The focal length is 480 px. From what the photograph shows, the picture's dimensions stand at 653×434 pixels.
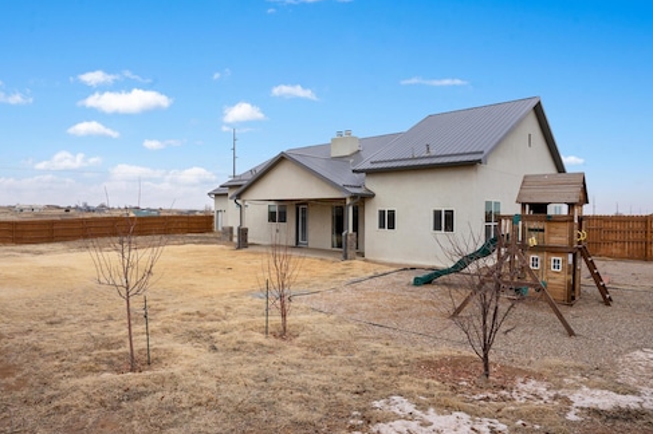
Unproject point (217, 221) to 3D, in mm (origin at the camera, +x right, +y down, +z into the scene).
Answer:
(-8467, 365, 36613)

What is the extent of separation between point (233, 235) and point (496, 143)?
730 inches

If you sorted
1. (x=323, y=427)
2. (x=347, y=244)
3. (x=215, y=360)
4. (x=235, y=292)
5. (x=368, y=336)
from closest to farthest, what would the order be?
(x=323, y=427) < (x=215, y=360) < (x=368, y=336) < (x=235, y=292) < (x=347, y=244)

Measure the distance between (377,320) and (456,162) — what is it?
9.51m

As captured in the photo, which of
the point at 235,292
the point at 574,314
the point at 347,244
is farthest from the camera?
the point at 347,244

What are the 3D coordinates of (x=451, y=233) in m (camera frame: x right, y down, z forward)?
(4.53, 0.61, 17.98)

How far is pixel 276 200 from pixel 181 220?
16.0m

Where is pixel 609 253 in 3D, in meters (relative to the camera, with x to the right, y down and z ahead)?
(13.24, 1.73, 23.67)

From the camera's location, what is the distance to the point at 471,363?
7000 mm

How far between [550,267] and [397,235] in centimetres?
807

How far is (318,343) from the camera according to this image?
7930 millimetres

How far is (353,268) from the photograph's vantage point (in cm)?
1799

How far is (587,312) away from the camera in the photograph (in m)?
11.1

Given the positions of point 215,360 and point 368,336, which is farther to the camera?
point 368,336

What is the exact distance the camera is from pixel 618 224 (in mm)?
23455

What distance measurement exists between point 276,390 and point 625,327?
743 centimetres

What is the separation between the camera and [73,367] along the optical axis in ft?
20.9

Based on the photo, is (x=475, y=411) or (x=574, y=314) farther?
(x=574, y=314)

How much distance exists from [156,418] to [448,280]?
11.7 metres

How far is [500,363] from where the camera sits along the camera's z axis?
23.5ft

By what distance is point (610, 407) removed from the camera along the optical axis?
552 centimetres

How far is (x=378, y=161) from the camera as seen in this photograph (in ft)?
67.2

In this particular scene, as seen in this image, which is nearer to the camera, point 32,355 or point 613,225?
point 32,355
